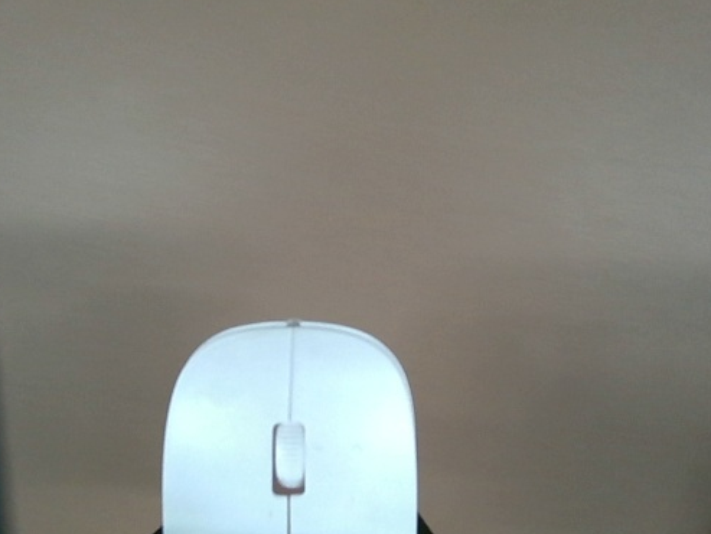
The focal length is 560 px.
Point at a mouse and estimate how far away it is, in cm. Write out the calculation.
Position in the image: (290, 438)
Edges: (163, 500), (416, 500)
Apparent size = 416 − 163 = 253 px
Physical size ≈ 5.5 cm
Depth = focal length × physical size / apparent size = 560 × 5.5 / 253 = 12.2 cm
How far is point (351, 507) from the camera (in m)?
0.120
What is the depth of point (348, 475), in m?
0.119
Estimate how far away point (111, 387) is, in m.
0.313
